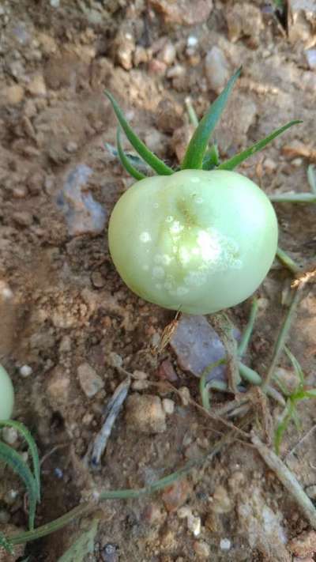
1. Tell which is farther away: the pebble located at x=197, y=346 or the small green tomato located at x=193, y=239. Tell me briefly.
the pebble
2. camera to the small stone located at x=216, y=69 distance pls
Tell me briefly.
Roughly 285 millimeters.
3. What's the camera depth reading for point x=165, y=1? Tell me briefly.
Roughly 286 millimeters.
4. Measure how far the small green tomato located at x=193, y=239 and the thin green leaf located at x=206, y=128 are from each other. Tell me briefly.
It's about 34 millimeters.
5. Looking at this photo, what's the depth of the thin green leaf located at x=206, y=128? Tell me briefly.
The camera is 219 millimeters from the thin green leaf located at x=206, y=128.
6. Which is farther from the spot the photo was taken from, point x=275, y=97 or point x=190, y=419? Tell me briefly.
Point x=275, y=97.
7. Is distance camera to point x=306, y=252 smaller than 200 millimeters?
No.
